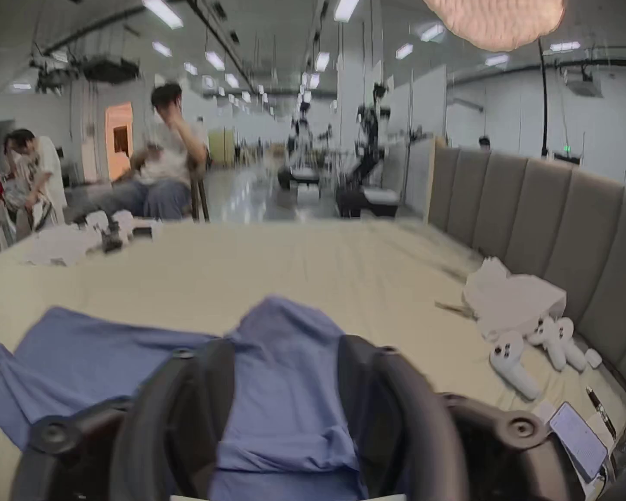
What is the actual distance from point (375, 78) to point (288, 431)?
14.108 ft

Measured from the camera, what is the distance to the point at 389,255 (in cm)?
72.6

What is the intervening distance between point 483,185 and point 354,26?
6273 millimetres

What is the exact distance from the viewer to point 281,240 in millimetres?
806

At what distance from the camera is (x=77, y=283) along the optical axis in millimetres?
438

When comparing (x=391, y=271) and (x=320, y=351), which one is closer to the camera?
(x=320, y=351)

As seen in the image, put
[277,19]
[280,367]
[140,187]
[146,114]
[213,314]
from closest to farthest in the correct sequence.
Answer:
1. [280,367]
2. [213,314]
3. [140,187]
4. [277,19]
5. [146,114]

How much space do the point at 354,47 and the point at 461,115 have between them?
4.178 metres

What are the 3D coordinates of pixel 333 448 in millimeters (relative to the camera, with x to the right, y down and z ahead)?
(29, 230, 227)

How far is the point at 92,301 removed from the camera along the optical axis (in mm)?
395

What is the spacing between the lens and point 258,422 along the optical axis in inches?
10.12

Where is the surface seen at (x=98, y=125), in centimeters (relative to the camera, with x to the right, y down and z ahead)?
(-620.3, -359.1, 465.1)

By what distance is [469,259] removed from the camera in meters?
0.686

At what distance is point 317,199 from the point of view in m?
3.437

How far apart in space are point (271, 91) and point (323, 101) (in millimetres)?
1656

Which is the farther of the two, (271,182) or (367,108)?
(271,182)

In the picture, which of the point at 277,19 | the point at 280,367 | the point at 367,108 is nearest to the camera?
the point at 280,367

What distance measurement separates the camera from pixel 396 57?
5.337 metres

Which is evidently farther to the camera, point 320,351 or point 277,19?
point 277,19

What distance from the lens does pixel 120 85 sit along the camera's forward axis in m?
4.439

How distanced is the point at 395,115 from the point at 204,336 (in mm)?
4035

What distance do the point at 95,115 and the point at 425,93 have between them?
824.3 centimetres

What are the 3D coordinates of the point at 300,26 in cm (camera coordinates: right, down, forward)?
(-18.4, -604.5, 481.1)
